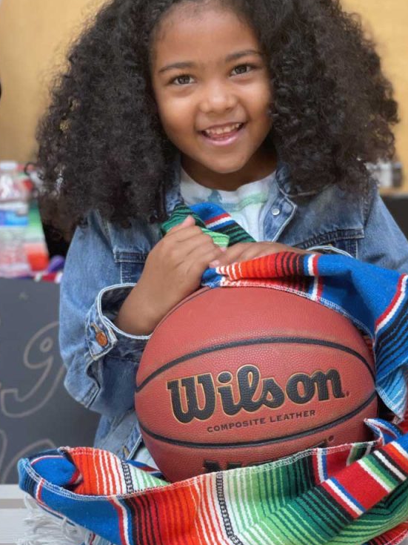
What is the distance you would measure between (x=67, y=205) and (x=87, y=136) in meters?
0.13

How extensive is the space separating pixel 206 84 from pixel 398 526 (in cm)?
75

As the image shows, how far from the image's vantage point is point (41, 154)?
1.80m

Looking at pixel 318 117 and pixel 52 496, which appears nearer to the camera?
pixel 52 496

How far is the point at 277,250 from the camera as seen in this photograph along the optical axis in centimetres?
147

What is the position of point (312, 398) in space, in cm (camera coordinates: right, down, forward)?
(15, 17, 129)

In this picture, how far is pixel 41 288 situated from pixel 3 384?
31 cm

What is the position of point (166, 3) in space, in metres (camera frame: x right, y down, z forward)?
(-0.06, -0.44, 1.55)

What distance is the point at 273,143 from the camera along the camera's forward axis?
5.58 feet

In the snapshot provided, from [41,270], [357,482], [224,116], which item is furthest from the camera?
[41,270]

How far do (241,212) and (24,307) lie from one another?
0.98m

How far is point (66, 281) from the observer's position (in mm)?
1708

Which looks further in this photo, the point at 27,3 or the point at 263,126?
the point at 27,3

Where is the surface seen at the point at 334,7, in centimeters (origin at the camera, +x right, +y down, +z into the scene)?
(24, -49, 177)

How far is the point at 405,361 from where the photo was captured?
1.38m

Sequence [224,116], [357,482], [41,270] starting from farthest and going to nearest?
[41,270] → [224,116] → [357,482]

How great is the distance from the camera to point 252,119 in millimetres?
1588

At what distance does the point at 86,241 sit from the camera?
1.72m

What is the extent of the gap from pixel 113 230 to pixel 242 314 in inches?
17.2

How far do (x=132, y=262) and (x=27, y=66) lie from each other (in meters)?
1.50

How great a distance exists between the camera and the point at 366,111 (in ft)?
5.56

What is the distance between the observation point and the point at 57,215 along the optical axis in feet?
6.06
